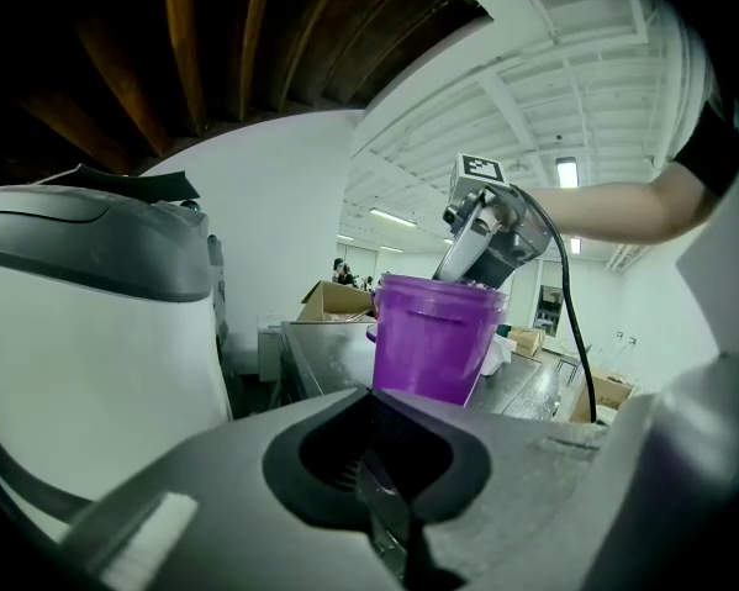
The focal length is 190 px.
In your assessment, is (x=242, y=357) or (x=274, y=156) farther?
(x=242, y=357)

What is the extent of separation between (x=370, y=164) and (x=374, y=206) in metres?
1.439

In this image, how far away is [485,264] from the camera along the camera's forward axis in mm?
219

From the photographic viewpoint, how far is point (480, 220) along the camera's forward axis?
0.607 feet

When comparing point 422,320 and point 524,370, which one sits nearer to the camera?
point 422,320

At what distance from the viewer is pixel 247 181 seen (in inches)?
39.63

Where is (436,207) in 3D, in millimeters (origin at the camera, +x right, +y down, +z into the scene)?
(1261, -1659, 3235)

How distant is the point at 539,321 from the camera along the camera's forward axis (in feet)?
13.710

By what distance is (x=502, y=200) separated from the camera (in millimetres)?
175

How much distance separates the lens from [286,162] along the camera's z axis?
1.126 m

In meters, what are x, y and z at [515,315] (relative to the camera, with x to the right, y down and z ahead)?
(4.249, 0.571, 4.647)

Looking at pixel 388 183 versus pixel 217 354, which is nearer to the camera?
pixel 217 354

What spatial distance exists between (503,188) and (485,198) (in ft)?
0.091

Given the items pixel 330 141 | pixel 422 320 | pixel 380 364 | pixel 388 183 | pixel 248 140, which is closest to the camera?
pixel 422 320

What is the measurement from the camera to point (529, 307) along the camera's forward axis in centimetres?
435.6

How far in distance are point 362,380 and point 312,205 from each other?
146.9 centimetres

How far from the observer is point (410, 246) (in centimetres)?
519.7

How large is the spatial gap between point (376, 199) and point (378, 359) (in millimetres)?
3574

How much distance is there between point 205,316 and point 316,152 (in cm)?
156.6

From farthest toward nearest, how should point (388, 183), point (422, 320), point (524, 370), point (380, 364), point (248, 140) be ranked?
point (388, 183)
point (248, 140)
point (524, 370)
point (380, 364)
point (422, 320)

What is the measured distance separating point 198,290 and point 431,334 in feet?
0.898

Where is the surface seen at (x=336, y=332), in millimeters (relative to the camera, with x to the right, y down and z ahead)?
(-89, 99, 487)

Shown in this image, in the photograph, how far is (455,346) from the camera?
6.73 inches
